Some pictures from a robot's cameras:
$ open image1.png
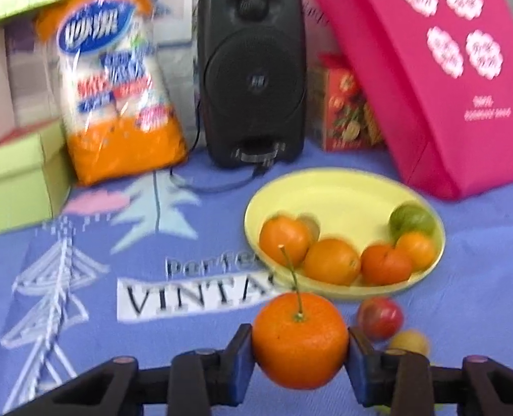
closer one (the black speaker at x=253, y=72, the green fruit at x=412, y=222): the green fruit
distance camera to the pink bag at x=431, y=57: 38.4 cm
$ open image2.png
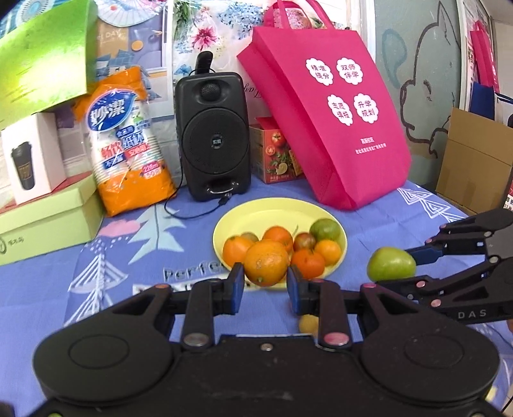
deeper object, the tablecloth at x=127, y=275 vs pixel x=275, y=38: pixel x=275, y=38
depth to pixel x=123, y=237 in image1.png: 33.1 cm
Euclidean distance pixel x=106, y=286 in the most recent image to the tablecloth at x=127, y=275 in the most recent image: 3.3 cm
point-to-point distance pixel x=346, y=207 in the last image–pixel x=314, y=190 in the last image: 6.6 cm
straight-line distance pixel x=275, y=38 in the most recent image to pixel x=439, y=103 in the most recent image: 90.5 cm
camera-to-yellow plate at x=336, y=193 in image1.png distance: 38.9 cm
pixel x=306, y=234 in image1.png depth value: 28.0 cm
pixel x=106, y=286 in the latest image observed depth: 23.6 cm
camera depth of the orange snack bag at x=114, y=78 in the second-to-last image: 39.7 cm
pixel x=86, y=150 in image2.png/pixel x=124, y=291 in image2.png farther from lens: pixel x=86, y=150 in image2.png
